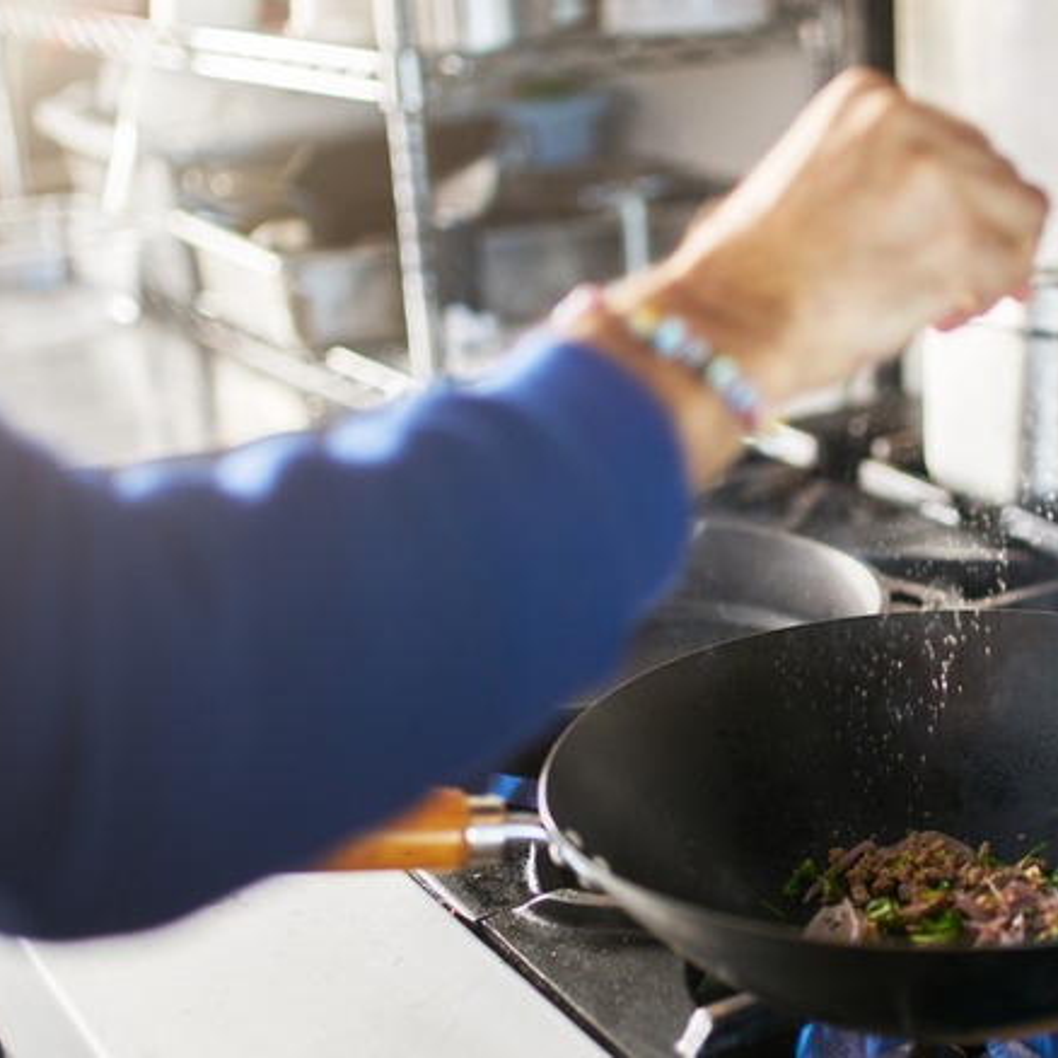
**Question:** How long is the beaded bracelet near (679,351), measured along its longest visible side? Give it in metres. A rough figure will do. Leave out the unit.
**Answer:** 0.07

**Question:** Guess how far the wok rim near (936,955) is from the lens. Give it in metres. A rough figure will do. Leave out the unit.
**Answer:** 0.86

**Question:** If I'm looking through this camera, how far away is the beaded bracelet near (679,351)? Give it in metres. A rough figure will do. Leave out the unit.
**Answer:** 0.85

